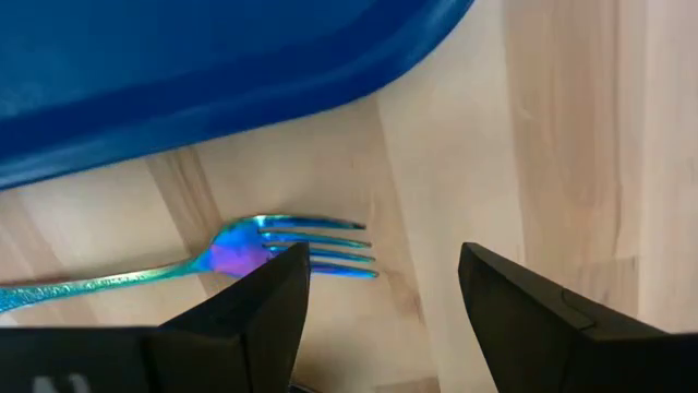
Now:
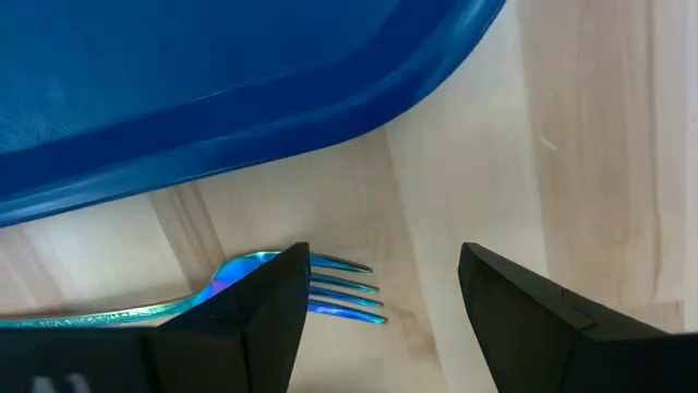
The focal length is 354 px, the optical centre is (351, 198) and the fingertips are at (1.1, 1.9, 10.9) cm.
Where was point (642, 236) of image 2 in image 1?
[605, 199]
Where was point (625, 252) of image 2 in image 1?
[590, 215]
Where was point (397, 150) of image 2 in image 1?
[387, 117]
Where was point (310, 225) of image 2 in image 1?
[305, 189]
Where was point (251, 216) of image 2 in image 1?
[248, 181]
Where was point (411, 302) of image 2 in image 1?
[399, 263]
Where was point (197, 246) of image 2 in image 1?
[195, 210]
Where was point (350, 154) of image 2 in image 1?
[342, 121]
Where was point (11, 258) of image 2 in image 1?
[6, 224]
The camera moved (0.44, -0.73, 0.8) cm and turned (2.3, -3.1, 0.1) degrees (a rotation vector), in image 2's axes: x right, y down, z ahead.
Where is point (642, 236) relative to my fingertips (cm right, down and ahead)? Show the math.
Match in image 1: (605, 199)
Lens distortion: small
Corrected for the turn = (605, 199) rotated by (-2.3, 3.1, -0.1) degrees = (635, 213)
Shift in y = 213 - 236 = -23 px
Pixels from centre = 213 - 198 = 15 px
Depth = (focal length * move down - pixels from centre * move ahead) / shift = (354 * (-0.73) - 15 * 0.8) / (-23) = (-258.42 - 12) / (-23) = -270.42 / (-23) = 11.8 cm
Right of the camera: about 9.9 cm
Down from the camera: about 1.3 cm
From the fingertips = (right, down, depth) - fingertips = (9.9, 1.3, 11.8) - (1.1, 1.9, 10.9) = (8.8, -0.6, 0.9) cm
Between the fingers? no
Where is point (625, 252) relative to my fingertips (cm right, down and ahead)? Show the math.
Match in image 1: (590, 215)
Lens distortion: small
Corrected for the turn = (590, 215) rotated by (-2.3, 3.1, -0.1) degrees = (620, 230)
Shift in y = 230 - 252 = -22 px
Pixels from centre = 230 - 198 = 32 px
Depth = (focal length * move down - pixels from centre * move ahead) / shift = (354 * (-0.73) - 32 * 0.8) / (-22) = (-258.42 - 25.6) / (-22) = -284.02 / (-22) = 12.9 cm
Right of the camera = (x - centre x) * depth / focal length = (625 - 351) * 12.9 / 354 = 10.0 cm
Down from the camera = (y - centre y) * depth / focal length = (252 - 198) * 12.9 / 354 = 2.0 cm
From the fingertips = (right, down, depth) - fingertips = (10.0, 2.0, 12.9) - (1.1, 1.9, 10.9) = (8.9, 0.1, 2.0) cm
Between the fingers? no
